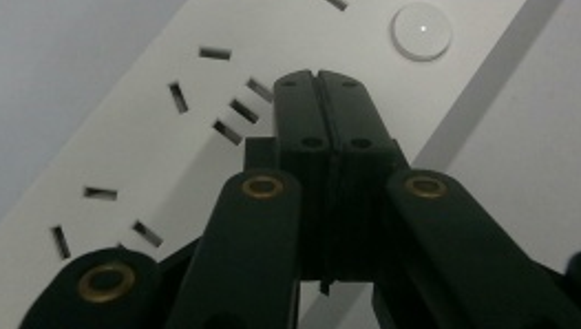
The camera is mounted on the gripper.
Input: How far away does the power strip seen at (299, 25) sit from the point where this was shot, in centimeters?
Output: Roughly 11.7 cm.
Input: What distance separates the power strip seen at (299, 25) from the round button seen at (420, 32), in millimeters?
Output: It comes to 30 mm.
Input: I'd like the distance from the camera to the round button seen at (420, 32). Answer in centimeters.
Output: 11.7 cm or so.
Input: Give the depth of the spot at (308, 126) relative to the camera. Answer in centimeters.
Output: 8.6 cm or so.
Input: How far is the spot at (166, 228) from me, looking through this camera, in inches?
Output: That's 4.3 in.
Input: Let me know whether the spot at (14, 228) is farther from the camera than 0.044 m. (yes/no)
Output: yes
